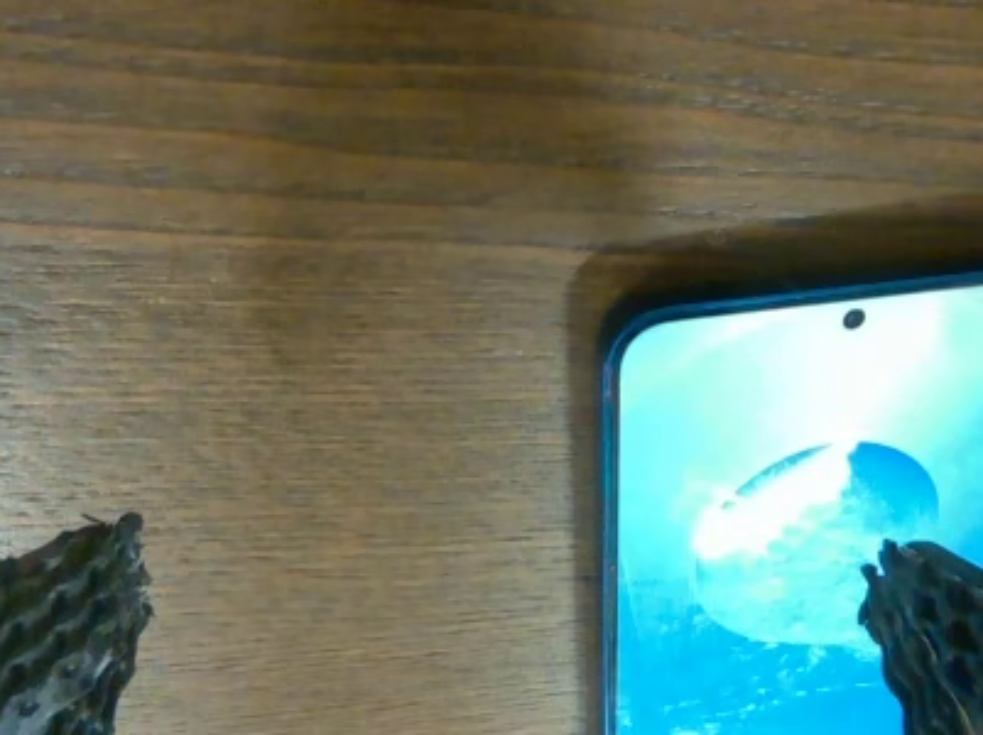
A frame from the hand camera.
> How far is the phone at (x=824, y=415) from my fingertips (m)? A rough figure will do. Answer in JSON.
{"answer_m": 0.06}
